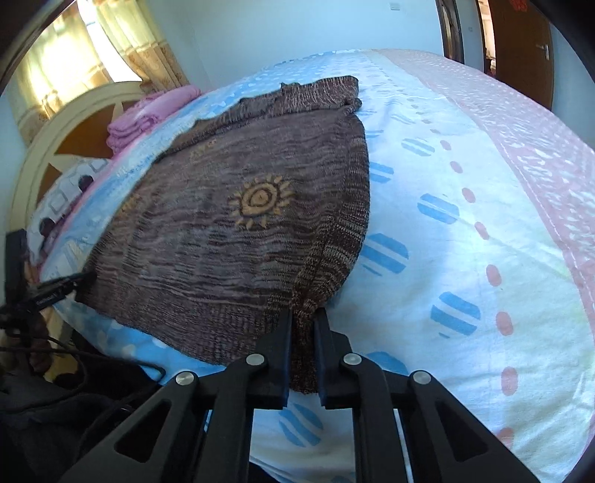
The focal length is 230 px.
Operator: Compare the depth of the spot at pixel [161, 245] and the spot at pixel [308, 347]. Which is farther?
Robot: The spot at pixel [161, 245]
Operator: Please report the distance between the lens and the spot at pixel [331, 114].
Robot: Approx. 256 mm
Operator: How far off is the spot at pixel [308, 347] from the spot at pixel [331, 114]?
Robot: Approx. 276 mm
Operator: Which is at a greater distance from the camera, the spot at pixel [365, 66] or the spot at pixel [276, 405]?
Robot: The spot at pixel [365, 66]
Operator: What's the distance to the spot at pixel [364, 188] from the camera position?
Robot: Approx. 156 mm
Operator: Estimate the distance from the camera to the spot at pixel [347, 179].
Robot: Approx. 163 mm
